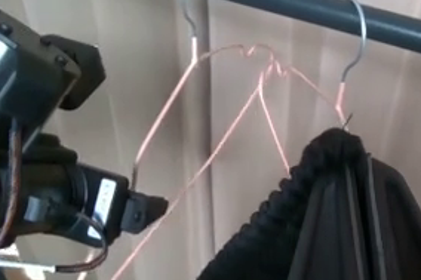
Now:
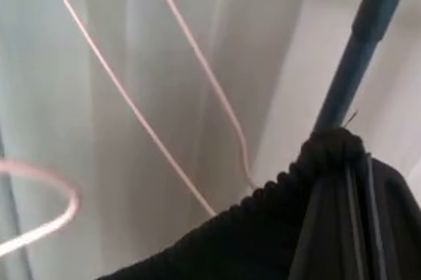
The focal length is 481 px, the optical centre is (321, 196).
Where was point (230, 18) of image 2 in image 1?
[404, 117]
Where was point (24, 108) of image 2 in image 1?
[231, 188]
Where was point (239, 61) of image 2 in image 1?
[410, 154]
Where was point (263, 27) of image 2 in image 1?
out of view
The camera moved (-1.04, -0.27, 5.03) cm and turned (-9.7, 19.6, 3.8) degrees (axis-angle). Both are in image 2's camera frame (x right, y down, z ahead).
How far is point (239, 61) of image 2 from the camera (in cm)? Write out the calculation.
Match in image 1: (410, 154)
Lens distortion: small
Corrected for the turn = (410, 154) rotated by (9.7, -19.6, -3.8) degrees = (238, 69)
Parallax in y = 69 - 61 = 8 px, too small to triangulate
Depth ~ 60.4 cm
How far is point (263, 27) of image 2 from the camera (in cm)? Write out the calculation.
Match in image 1: out of view, so can't triangulate
Depth ~ 56.2 cm
